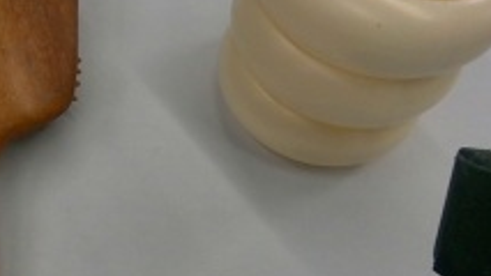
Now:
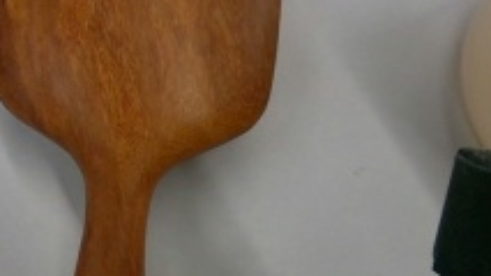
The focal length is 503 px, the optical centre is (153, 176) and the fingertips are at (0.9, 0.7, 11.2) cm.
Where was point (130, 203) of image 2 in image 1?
out of view
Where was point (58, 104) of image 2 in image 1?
out of view
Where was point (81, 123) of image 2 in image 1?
out of view
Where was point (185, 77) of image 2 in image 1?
[11, 78]
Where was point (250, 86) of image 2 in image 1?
[56, 83]
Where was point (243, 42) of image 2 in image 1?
[49, 57]
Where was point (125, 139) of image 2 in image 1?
out of view
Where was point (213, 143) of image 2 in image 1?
[35, 121]
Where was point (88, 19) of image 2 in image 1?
out of view
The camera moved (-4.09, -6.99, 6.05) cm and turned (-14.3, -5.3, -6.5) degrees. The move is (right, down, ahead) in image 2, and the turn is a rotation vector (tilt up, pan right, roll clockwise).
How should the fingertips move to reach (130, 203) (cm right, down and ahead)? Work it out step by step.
In image 1: out of view, so can't triangulate
Depth: about 13.5 cm
Right of the camera = (x - centre x) * depth / focal length = (130 - 153) * 13.5 / 503 = -0.6 cm
Down from the camera = (y - centre y) * depth / focal length = (203 - 176) * 13.5 / 503 = 0.7 cm
From the fingertips = (right, down, depth) - fingertips = (-0.6, 0.7, 13.5) - (0.9, 0.7, 11.2) = (-1.5, 0.0, 2.3) cm
Would closing now pinch that exact spot? no
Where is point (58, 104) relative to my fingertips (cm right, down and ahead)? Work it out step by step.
In image 1: out of view, so can't triangulate
Depth: about 13.6 cm
Right of the camera = (x - centre x) * depth / focal length = (58 - 153) * 13.6 / 503 = -2.6 cm
Down from the camera = (y - centre y) * depth / focal length = (104 - 176) * 13.6 / 503 = -1.9 cm
From the fingertips = (right, down, depth) - fingertips = (-2.6, -1.9, 13.6) - (0.9, 0.7, 11.2) = (-3.5, -2.6, 2.4) cm
Would closing now pinch that exact spot? no
